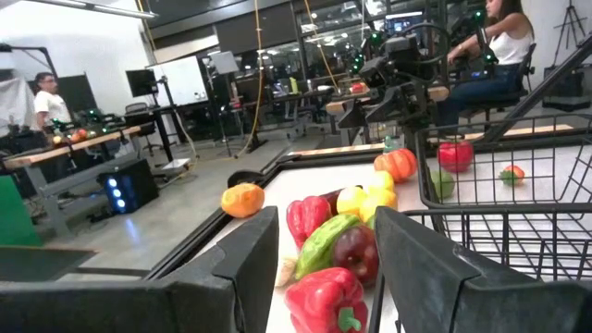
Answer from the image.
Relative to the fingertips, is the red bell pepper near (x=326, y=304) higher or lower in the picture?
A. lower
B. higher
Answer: A
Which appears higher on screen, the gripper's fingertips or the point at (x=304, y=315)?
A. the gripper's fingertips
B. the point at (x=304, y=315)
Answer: A
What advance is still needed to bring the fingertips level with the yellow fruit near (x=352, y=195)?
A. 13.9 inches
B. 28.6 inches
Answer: A
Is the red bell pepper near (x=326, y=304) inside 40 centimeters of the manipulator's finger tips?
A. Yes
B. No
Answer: A
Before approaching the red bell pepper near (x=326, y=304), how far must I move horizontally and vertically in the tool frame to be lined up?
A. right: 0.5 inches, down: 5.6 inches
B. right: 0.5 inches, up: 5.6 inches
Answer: A
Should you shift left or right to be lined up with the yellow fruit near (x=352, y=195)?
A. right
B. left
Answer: A
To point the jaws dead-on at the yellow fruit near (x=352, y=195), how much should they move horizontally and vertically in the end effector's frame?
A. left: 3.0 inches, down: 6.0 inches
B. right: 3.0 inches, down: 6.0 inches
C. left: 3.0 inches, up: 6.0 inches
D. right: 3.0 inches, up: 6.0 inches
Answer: B
